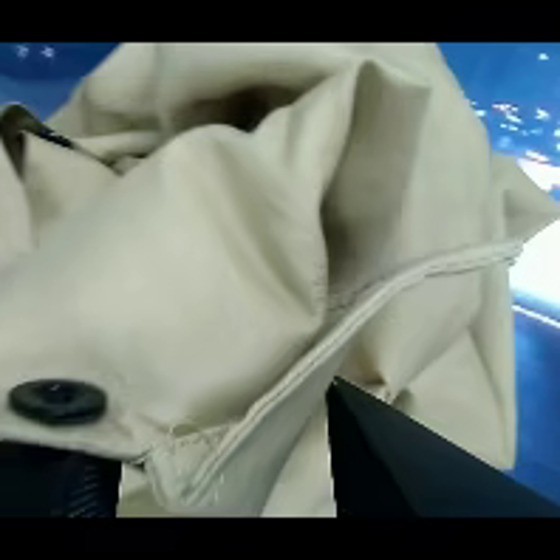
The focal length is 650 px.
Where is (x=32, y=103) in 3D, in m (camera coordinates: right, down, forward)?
(-0.164, -0.117, 0.424)

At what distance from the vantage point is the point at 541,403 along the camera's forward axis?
0.339m

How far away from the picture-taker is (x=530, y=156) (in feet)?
1.241

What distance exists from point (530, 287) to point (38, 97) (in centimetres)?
32.5

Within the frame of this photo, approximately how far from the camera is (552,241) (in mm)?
366

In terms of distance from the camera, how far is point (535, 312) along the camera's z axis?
0.357m

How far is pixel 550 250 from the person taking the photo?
36.5 cm

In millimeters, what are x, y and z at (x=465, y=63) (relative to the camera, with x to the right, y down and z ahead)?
(106, -124, 393)

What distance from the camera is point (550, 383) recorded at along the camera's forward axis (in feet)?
1.124

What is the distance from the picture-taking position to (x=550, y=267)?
1.190 feet

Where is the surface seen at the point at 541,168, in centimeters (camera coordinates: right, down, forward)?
(14.3, -6.1, 37.6)

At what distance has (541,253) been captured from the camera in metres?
0.365

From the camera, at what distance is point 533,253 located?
0.366 metres
